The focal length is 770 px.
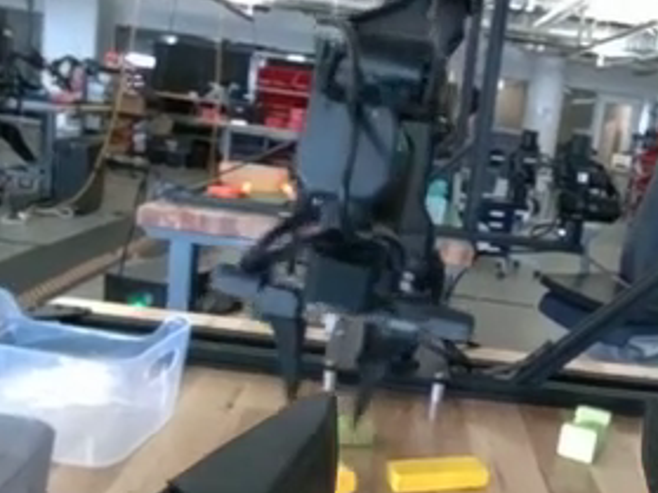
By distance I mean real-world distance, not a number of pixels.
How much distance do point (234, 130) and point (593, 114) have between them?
232.2 centimetres

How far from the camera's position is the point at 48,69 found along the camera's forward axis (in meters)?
5.37

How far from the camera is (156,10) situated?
17.123 feet

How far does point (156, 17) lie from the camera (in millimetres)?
5223

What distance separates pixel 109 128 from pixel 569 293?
3680mm

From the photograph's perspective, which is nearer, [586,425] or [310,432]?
[310,432]

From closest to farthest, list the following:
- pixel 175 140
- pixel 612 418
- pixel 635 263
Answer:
1. pixel 612 418
2. pixel 635 263
3. pixel 175 140

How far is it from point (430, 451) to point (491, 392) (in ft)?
0.51

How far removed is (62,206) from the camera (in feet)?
18.09

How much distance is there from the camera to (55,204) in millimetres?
5509

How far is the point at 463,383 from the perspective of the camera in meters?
0.75

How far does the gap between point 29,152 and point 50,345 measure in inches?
207.35

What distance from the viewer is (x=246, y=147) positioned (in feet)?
17.20

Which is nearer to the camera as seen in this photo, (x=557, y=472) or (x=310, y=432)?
(x=310, y=432)

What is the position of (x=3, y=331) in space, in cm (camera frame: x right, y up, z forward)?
(-27.3, -7.4, 68.7)

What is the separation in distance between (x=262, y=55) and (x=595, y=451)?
15.724 ft

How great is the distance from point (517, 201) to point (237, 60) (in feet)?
10.73

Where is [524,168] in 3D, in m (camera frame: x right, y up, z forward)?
(0.606, 0.240, 2.320)

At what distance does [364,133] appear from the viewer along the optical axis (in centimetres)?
49.3

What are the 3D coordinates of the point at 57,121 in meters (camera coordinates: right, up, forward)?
(-1.761, 0.813, 5.392)

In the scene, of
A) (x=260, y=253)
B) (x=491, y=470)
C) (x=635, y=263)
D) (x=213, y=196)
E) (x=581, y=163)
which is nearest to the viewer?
(x=260, y=253)

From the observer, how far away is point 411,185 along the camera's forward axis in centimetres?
50.8

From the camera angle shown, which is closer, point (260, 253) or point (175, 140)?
point (260, 253)
